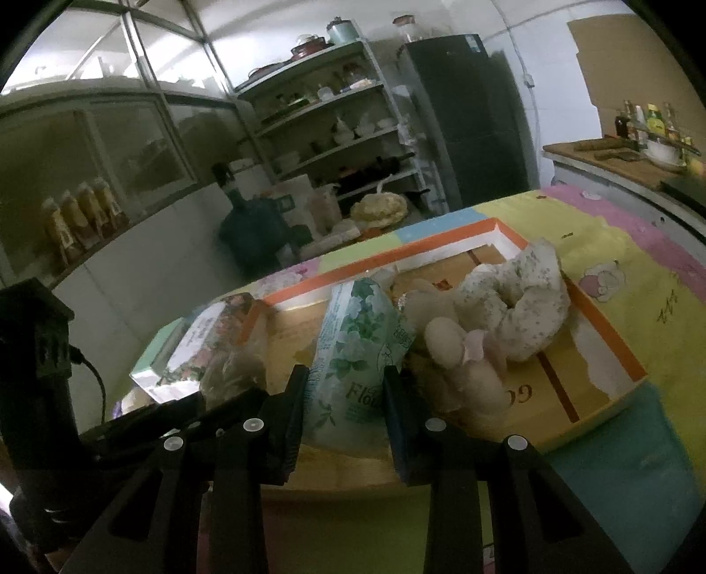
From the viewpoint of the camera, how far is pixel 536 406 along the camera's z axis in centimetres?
12.4

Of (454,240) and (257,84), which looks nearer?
(454,240)

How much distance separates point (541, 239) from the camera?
0.507ft

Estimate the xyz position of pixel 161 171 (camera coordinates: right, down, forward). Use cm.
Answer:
(-78.5, -54.4, 84.8)

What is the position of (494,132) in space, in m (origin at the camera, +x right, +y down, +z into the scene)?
(1.010, -1.158, 1.398)

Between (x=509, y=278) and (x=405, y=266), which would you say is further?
(x=405, y=266)

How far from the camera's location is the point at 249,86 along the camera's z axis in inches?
54.10

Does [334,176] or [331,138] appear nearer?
[331,138]

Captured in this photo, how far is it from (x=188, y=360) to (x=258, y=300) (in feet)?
0.399

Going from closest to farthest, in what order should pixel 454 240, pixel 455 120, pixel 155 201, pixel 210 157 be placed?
1. pixel 454 240
2. pixel 155 201
3. pixel 210 157
4. pixel 455 120

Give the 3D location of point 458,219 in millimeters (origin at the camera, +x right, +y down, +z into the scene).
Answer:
(161, -120, 361)

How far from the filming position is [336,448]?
0.100 meters

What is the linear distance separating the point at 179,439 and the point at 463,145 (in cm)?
193.8

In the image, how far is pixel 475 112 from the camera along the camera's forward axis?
1319 millimetres

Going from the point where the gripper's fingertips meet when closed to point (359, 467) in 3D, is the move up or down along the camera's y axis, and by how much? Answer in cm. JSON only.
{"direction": "down", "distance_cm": 6.5}

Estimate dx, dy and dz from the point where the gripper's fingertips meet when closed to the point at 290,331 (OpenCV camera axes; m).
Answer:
(-0.065, -0.003, 0.164)

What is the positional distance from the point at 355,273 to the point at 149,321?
60.5 centimetres

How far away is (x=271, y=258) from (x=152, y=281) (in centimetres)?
49.7

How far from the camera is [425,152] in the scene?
1795 mm

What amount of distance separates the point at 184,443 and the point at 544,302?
188mm

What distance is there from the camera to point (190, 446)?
0.067m

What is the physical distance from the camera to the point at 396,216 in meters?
1.181

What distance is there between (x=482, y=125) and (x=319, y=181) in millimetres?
1296

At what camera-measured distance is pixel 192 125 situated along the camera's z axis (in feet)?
3.668

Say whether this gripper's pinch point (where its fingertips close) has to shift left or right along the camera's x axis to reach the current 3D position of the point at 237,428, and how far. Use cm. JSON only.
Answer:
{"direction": "left", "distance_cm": 3.6}

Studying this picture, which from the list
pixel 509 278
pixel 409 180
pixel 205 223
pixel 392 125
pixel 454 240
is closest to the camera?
pixel 509 278

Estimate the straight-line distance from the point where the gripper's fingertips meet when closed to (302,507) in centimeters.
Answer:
9.4
